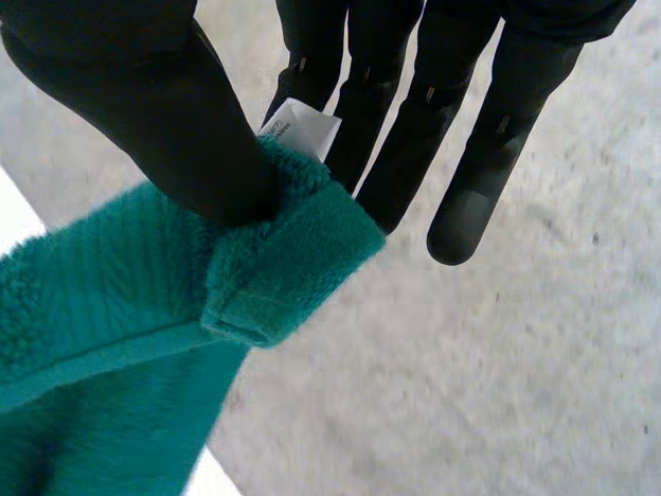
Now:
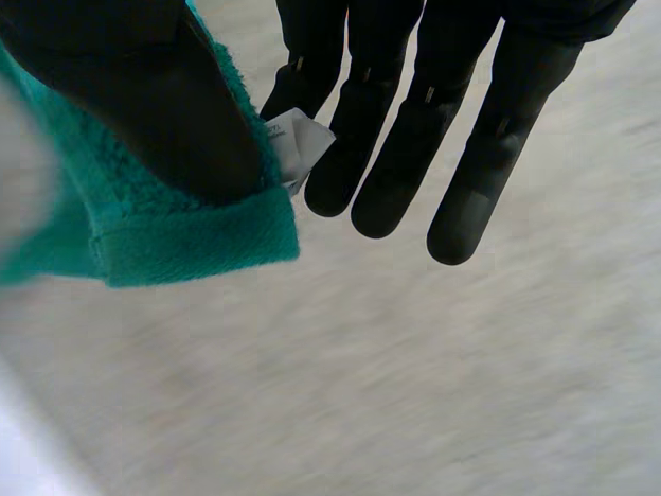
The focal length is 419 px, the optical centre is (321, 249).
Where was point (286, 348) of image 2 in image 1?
[460, 430]
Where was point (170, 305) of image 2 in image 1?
[353, 399]
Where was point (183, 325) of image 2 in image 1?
[366, 416]
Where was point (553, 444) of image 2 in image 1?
out of view
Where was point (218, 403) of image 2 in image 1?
[406, 485]
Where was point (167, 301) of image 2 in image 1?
[351, 396]
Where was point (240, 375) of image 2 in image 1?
[422, 459]
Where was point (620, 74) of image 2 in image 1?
out of view
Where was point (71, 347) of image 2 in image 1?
[278, 441]
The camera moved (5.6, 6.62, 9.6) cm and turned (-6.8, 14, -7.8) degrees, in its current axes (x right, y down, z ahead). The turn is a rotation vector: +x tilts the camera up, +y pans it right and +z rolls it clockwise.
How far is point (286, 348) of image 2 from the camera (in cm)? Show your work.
Match in image 1: (460, 430)
Lens distortion: small
Corrected for the turn = (460, 430) rotated by (6.8, -14, 7.8) degrees = (330, 376)
Parallax in x = 330 - 286 = 44 px
Pixels from centre = 330 - 321 = 9 px
Depth = (focal length * move right - pixels from centre * move ahead) / parallax = (419 * 5.6 - 9 * 9.6) / 44 = (2346.4 - 86.4) / 44 = 2260 / 44 = 51.4 cm
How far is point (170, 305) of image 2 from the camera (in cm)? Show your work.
Match in image 1: (353, 399)
Lens distortion: small
Corrected for the turn = (353, 399) rotated by (6.8, -14, 7.8) degrees = (234, 343)
Parallax in x = 234 - 170 = 64 px
Pixels from centre = 234 - 321 = -87 px
Depth = (focal length * move right - pixels from centre * move ahead) / parallax = (419 * 5.6 - (-87) * 9.6) / 64 = (2346.4 - (-835.2)) / 64 = 3181.6 / 64 = 49.7 cm
